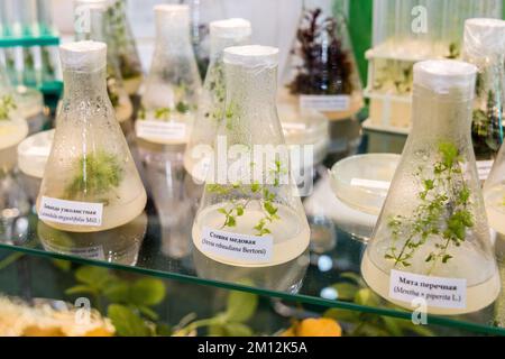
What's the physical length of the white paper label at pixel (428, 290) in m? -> 0.047 m.
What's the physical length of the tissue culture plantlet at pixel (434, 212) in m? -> 0.075 m.
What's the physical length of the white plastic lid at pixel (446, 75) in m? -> 0.035 m.
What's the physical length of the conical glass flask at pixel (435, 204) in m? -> 0.154 m.
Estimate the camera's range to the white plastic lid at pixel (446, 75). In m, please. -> 0.606 m.
